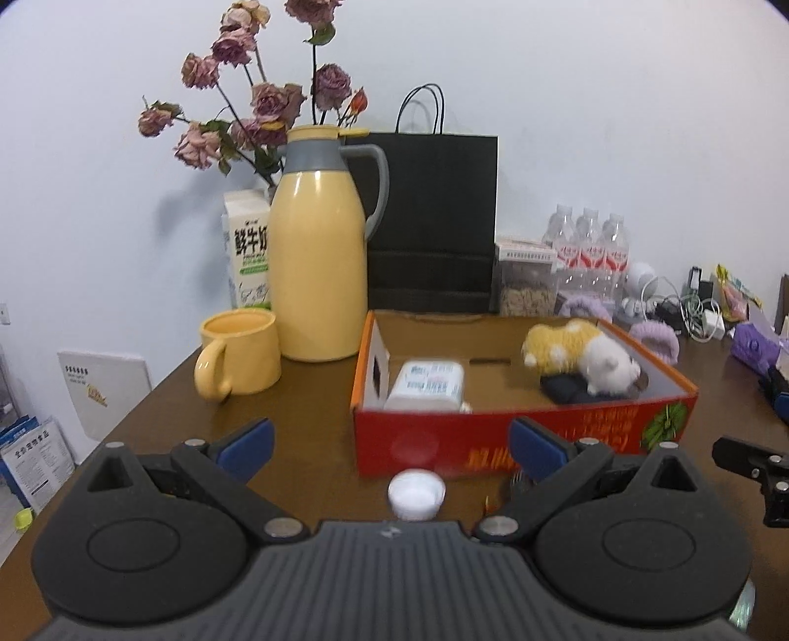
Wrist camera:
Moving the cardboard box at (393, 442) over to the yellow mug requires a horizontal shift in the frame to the left.
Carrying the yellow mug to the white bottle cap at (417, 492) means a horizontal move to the right in the frame.
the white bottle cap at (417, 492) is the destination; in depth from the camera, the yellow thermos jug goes closer
